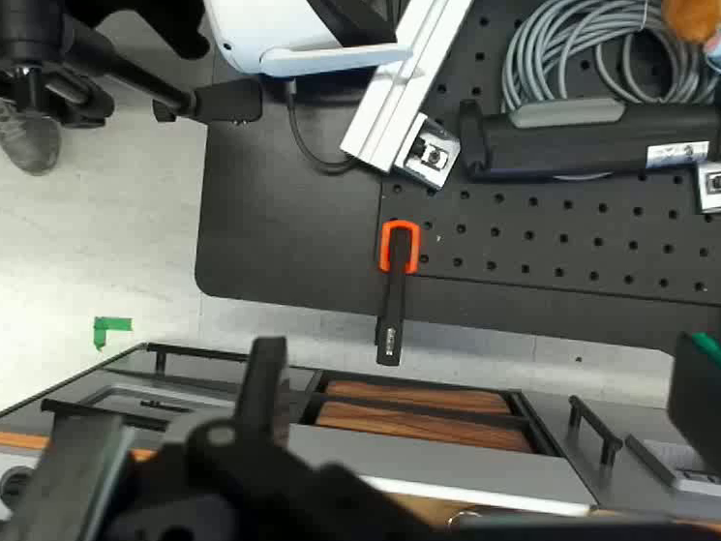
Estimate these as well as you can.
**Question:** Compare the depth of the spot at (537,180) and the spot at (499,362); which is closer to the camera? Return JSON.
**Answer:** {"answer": "spot at (537,180)"}

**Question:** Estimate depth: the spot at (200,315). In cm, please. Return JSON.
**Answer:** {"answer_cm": 130.2}

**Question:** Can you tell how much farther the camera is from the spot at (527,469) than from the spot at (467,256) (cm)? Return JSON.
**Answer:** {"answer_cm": 25.9}

